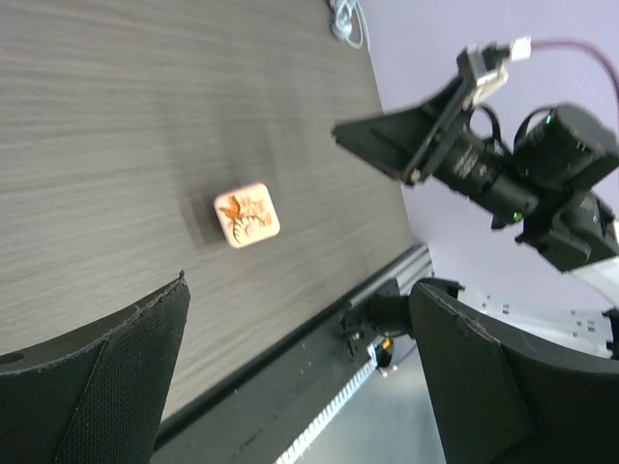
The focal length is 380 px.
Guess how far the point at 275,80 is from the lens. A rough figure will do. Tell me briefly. Around 544 mm.
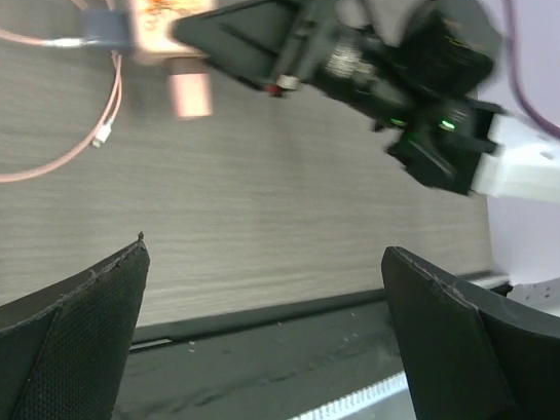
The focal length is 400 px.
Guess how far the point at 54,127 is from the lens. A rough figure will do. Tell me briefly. Around 321 mm.
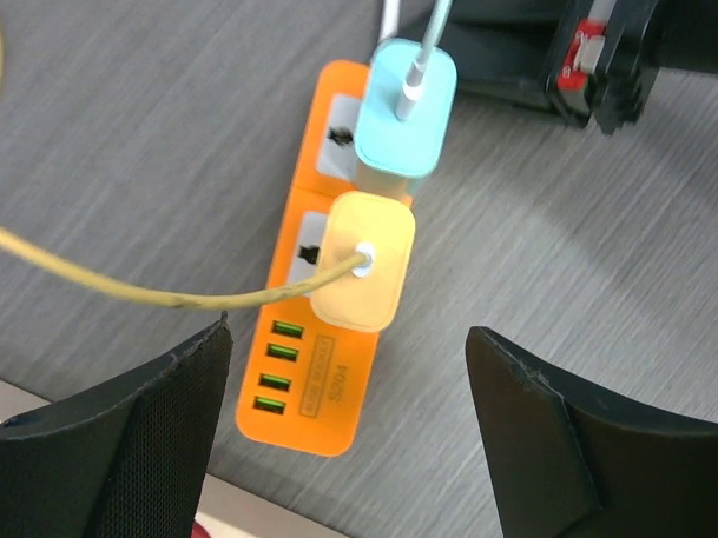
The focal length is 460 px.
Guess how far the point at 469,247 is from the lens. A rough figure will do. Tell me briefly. Around 220 mm.
